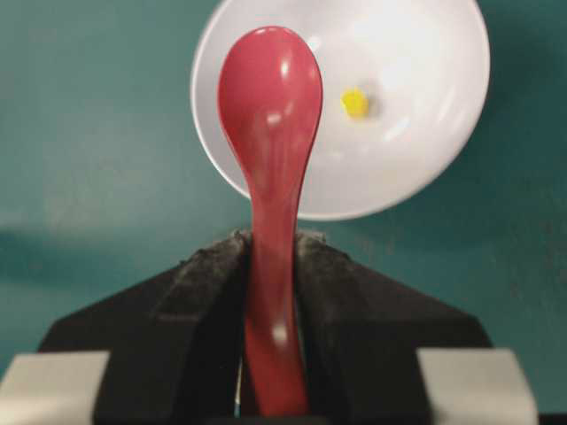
Q1. Let's figure out how wide the block @ (354, 104) is. Answer in centimetres.
A1. 1.3 cm

Q2. What is the true 3D distance from the bowl @ (426, 158) to the block @ (354, 104) (centimetres)?
A2. 5.8 cm

Q3. In this picture, how far from the camera is the bowl @ (426, 158) (centimetres)?
A3. 29.2 cm

Q4. what depth is the block @ (354, 104) at
Answer in centimetres.
A4. 32.6 cm

